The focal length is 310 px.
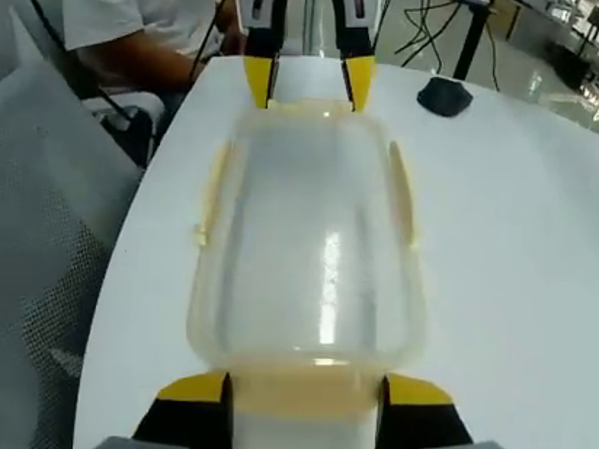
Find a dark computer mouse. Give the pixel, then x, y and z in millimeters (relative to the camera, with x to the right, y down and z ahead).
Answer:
(445, 96), at (197, -173, 354)

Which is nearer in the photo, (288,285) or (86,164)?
(288,285)

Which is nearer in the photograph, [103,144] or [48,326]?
[48,326]

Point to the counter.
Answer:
(532, 276)

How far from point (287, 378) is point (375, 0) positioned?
0.754 feet

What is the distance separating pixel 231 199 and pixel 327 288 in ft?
0.38

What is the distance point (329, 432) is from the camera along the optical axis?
0.540ft

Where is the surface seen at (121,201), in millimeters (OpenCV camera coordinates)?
(-174, -23, 263)

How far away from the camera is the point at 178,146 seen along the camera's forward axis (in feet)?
1.00

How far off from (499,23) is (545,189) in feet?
15.87

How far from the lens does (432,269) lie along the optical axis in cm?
23.5

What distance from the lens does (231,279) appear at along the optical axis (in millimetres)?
190

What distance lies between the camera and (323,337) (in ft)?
0.56

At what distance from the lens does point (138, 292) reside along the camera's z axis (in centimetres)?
21.2

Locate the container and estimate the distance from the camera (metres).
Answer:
(307, 247), 0.204 metres

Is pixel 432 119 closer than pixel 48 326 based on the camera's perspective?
No

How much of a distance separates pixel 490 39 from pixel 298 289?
4.54m

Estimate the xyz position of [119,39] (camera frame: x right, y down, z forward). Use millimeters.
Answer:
(-383, -394, 481)

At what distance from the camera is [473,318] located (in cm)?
21.0

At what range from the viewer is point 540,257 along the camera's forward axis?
0.799 ft
